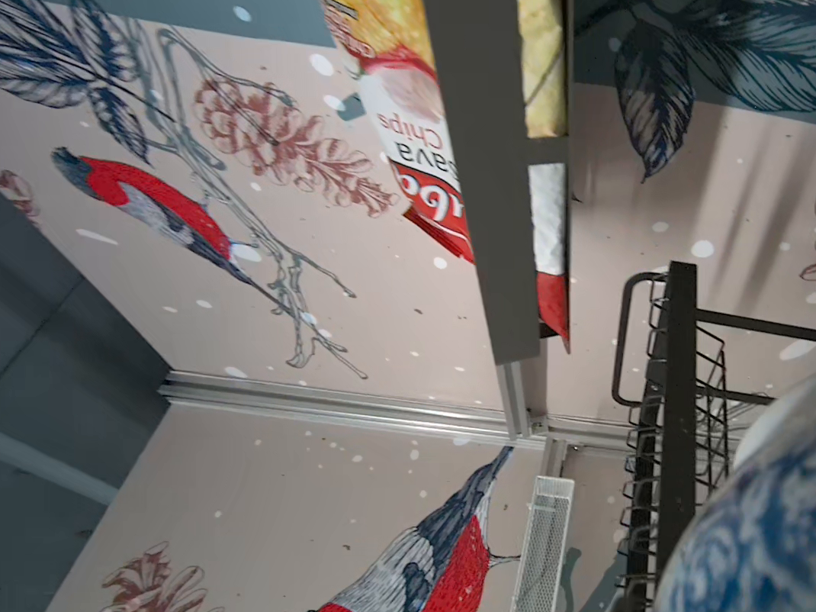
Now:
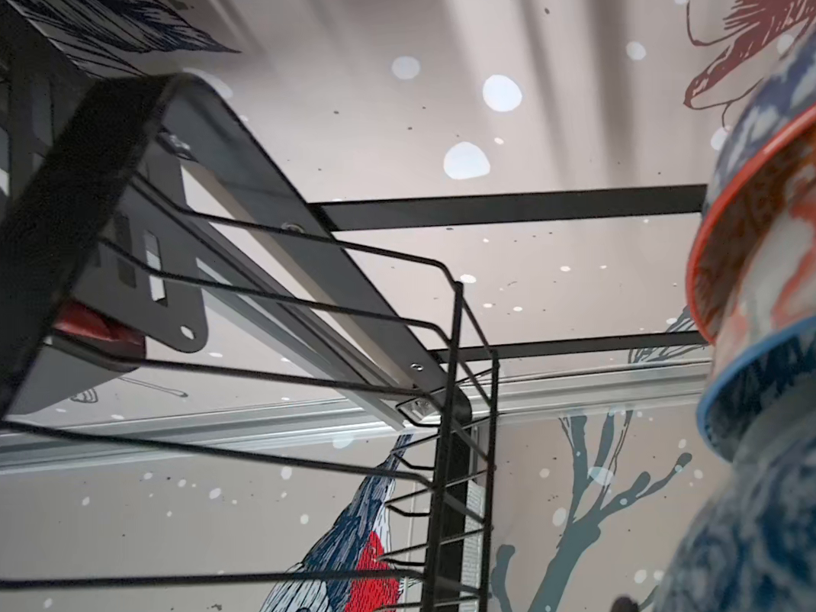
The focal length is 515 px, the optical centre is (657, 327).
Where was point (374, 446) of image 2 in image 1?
[484, 449]
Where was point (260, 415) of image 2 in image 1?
[403, 405]
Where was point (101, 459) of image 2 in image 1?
[275, 413]
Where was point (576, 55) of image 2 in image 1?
[752, 240]
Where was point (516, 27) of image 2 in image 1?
[728, 222]
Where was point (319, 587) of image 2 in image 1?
[427, 549]
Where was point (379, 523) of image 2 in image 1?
[480, 510]
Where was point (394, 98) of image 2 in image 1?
[644, 238]
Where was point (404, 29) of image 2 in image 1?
[671, 211]
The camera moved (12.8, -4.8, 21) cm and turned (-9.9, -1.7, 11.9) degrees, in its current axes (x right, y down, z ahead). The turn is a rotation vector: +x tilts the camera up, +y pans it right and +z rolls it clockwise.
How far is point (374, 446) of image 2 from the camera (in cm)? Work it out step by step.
Same point in image 1: (484, 449)
Lens distortion: small
Corrected for the turn = (484, 449) rotated by (9.9, 1.7, -11.9) degrees = (524, 388)
Disparity in x = 524 - 374 = 150 px
Pixels from centre = 524 - 657 = -133 px
Depth = (focal length · move right - pixels from centre · move ahead) / disparity = (515 · 12.8 - (-133) · 21) / 150 = (6592 - (-2793)) / 150 = 9385 / 150 = 62.6 cm
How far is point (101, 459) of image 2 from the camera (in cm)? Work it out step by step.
Same point in image 1: (275, 413)
Lens distortion: small
Corrected for the turn = (275, 413) rotated by (9.9, 1.7, -11.9) degrees = (323, 395)
Disparity in x = 323 - 101 = 222 px
Pixels from centre = 323 - 657 = -334 px
Depth = (focal length · move right - pixels from centre · move ahead) / disparity = (515 · 12.8 - (-334) · 21) / 222 = (6592 - (-7014)) / 222 = 13606 / 222 = 61.3 cm
